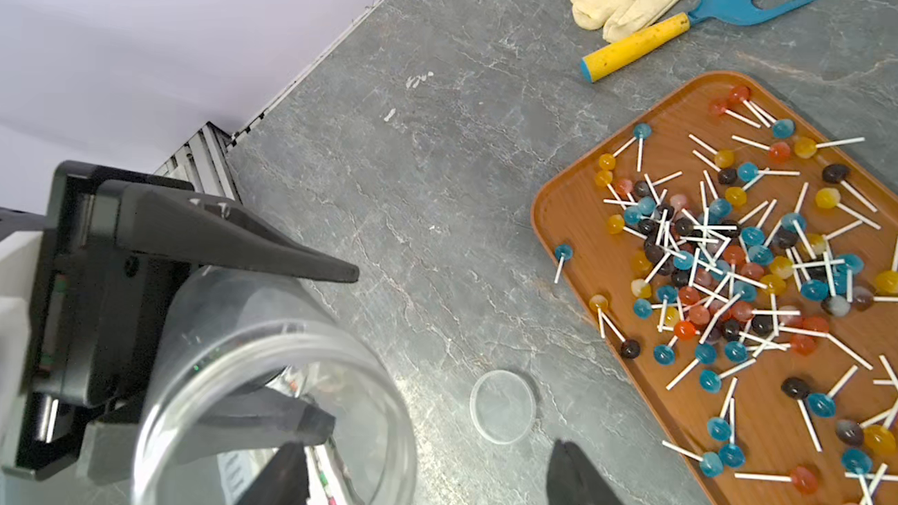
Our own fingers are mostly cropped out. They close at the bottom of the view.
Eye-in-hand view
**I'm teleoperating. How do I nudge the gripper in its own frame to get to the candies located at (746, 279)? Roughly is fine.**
The hand-frame displacement from the fingertips to the candies located at (746, 279) is 0.24 m to the right, 0.11 m down and 0.23 m forward.

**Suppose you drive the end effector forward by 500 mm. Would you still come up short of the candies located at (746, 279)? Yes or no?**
no

